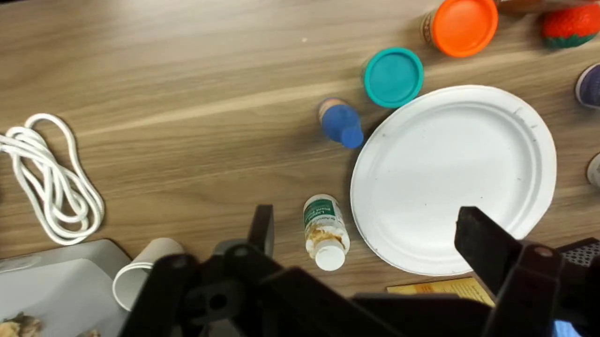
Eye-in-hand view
Should a planner that only sees the right half of the picture be able to grasp the white plate at <459, 151>?

yes

Would it be wrong to say the white plate at <459, 151> is in the right half of the picture?

no

